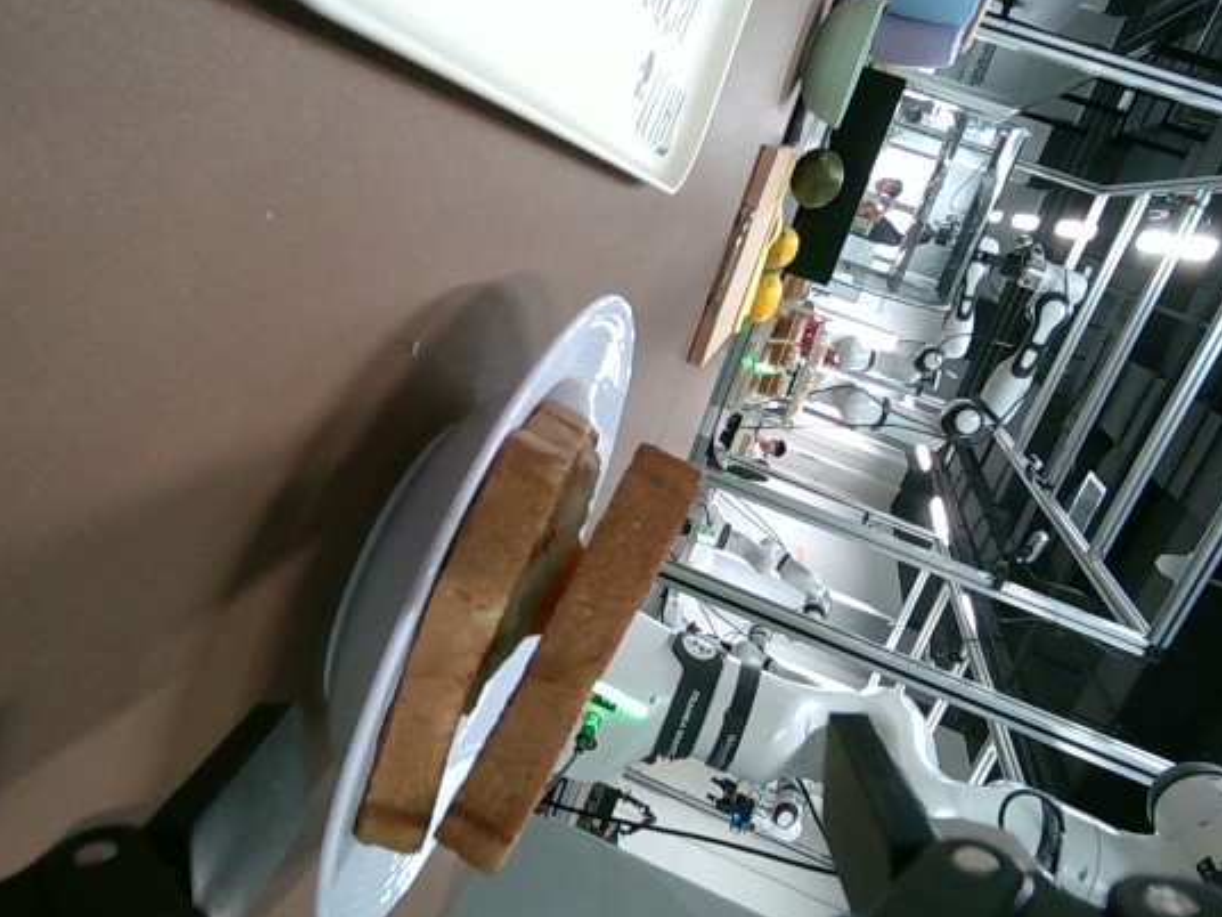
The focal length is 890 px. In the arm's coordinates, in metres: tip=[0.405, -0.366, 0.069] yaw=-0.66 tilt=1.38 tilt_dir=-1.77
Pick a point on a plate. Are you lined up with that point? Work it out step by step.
Plate: at (368, 877)
Going straight down, the gripper lands at: (204, 600)
Gap right in the picture ≈ -0.051 m (measured parallel to the ground, though from here the point appears right of the landing spot)
Gap up in the picture ≈ -0.119 m
Picture right, in the arm's axes = (cos(yaw), sin(yaw)) = (cos(-0.66), sin(-0.66)) = (0.790, -0.613)
Picture up, in the arm's axes = (-sin(yaw), cos(yaw)) = (0.613, 0.790)
Move = gap right * picture right + gap up * picture up = -0.051 * (0.790, -0.613) + (-0.119) * (0.613, 0.790) = (-0.113, -0.063) m
Target = tip + move = (0.405, -0.366) + (-0.113, -0.063) = (0.292, -0.429) m
Distance to move = sqrt((-0.113)^2 + (-0.063)^2) = 0.129 m
Lined up (within 0.02 m)? 0.129 >= 0.02, so no
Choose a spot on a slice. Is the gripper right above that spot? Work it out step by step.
Slice: at (641, 523)
Going straight down, the gripper lands at: (204, 600)
Gap right in the picture ≈ 0.060 m
Gap up in the picture ≈ -0.040 m (measured parallel to the ground, though from here the point appears above the landing spot)
Picture right, in the arm's axes = (cos(yaw), sin(yaw)) = (cos(-0.66), sin(-0.66)) = (0.790, -0.613)
Picture up, in the arm's axes = (-sin(yaw), cos(yaw)) = (0.613, 0.790)
Move = gap right * picture right + gap up * picture up = 0.060 * (0.790, -0.613) + (-0.040) * (0.613, 0.790) = (0.023, -0.068) m
Target = tip + move = (0.405, -0.366) + (0.023, -0.068) = (0.428, -0.434) m
Distance to move = sqrt(0.023^2 + (-0.068)^2) = 0.072 m
Lined up (within 0.02 m)? 0.072 >= 0.02, so no
